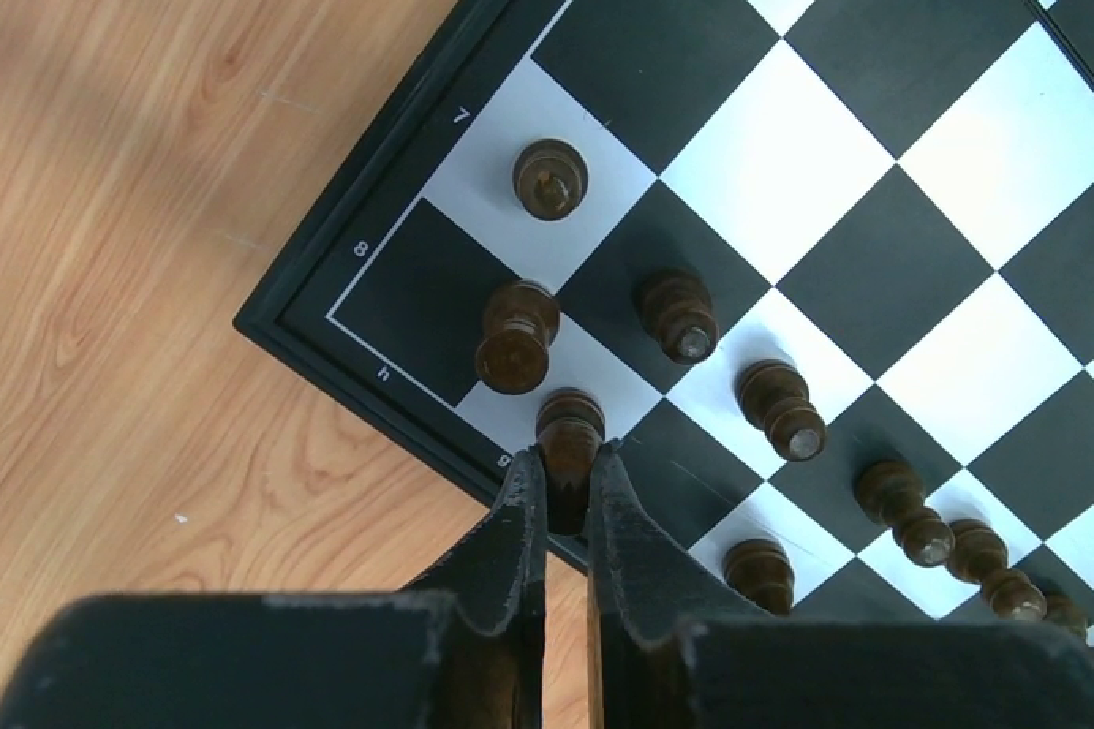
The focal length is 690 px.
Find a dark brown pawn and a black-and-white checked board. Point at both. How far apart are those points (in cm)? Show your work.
Dark brown pawn: pixel (889, 489), depth ≈ 16.5 cm
Black-and-white checked board: pixel (931, 174), depth ≈ 14.4 cm
Difference across the image ≈ 7.0 cm
Depth difference = 16.5 - 14.4 = 2.1 cm
Total distance = sqrt(difference across the image^2 + depth difference^2) = sqrt(7.0^2 + 2.1^2) = 7.3 cm
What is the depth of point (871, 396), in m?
0.164
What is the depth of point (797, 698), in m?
0.032
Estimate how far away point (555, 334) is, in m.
0.151
